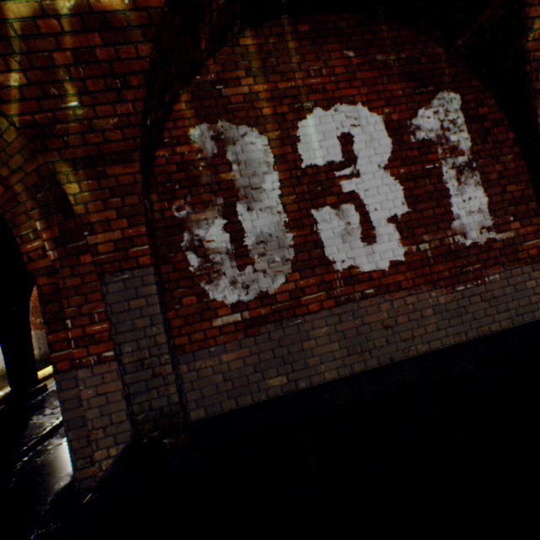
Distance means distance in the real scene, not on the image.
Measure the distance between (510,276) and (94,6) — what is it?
15.6ft

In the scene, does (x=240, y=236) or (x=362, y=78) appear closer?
(x=240, y=236)

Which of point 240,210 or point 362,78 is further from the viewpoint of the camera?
point 362,78

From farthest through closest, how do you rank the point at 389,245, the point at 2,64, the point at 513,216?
the point at 513,216 > the point at 389,245 > the point at 2,64

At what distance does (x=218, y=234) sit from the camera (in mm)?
2812

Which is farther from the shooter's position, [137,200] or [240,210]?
[240,210]

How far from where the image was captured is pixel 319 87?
3.08m

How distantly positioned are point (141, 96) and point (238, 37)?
1504 millimetres

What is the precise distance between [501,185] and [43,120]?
4817 millimetres

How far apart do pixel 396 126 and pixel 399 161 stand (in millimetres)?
418

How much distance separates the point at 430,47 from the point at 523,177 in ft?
6.46

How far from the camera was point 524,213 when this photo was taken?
332 centimetres

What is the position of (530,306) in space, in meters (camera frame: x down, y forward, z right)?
(0.44, 3.24, 3.12)

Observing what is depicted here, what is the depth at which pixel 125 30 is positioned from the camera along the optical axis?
2.07 m

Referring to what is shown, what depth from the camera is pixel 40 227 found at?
8.16ft

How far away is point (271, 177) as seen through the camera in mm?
2930

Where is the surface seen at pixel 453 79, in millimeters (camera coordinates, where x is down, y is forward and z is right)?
(-2340, 3320, 2257)

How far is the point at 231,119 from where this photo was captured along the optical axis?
2.92 metres

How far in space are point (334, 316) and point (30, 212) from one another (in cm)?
320

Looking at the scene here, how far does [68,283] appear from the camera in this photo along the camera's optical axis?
8.20 feet

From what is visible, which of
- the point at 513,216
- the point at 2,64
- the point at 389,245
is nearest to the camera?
the point at 2,64

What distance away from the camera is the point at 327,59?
3.12 metres

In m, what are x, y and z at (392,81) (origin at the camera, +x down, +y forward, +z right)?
(-2.24, 3.21, 1.46)
